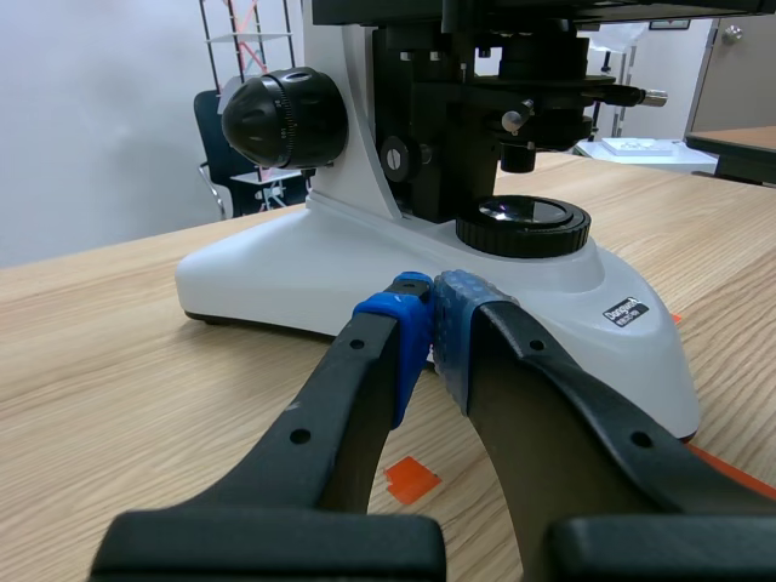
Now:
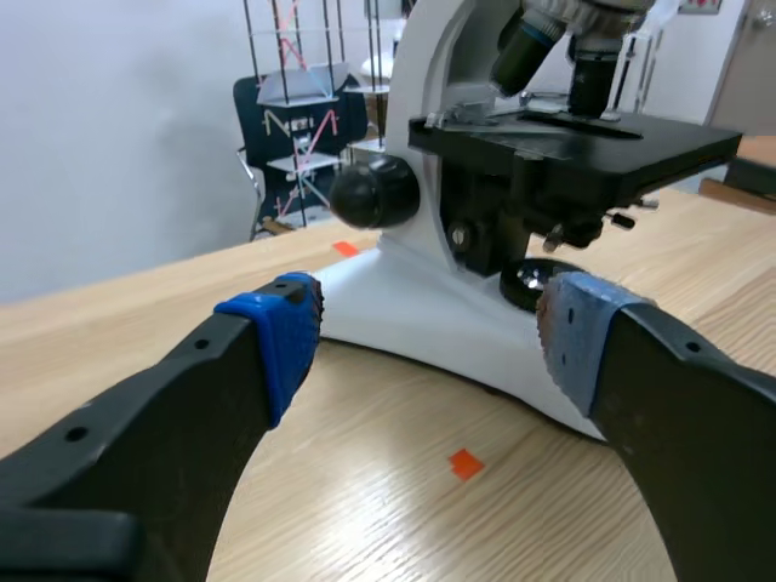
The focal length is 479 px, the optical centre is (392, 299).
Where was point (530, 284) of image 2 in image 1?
[497, 216]
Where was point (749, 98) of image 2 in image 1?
[726, 109]
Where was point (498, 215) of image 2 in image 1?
[447, 126]
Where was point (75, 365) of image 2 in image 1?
out of view
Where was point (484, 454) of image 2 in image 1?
[440, 463]
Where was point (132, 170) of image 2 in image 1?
[83, 185]
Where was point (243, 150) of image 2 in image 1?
[205, 166]
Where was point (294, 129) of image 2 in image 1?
hidden
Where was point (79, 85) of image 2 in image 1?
[18, 92]
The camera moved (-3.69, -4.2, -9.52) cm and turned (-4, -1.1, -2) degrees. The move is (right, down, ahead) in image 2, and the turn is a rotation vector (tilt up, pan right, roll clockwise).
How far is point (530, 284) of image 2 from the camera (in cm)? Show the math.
Same point in image 1: (497, 216)
Lens distortion: small
With the camera's turn undone = (497, 216) rotated by (4, 1.1, 2) degrees = (512, 185)
Shift in y = 185 - 284 = -99 px
Pixels from centre = 185 - 299 = -114 px
Depth = (focal length * move down - pixels from centre * move ahead) / shift = (479 * (-4.2) - (-114) * (-9.52)) / (-99) = (-2011.8 - 1085.28) / (-99) = -3097.08 / (-99) = 31.3 cm
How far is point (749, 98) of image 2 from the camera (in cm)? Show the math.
Same point in image 1: (726, 109)
Lens distortion: small
With the camera's turn undone = (726, 109) rotated by (4, 1.1, 2) degrees = (758, 79)
Shift in y = 79 - 98 = -19 px
Pixels from centre = 79 - 299 = -220 px
Depth = (focal length * move down - pixels from centre * move ahead) / shift = (479 * (-4.2) - (-220) * (-9.52)) / (-19) = (-2011.8 - 2094.4) / (-19) = -4106.2 / (-19) = 216.1 cm
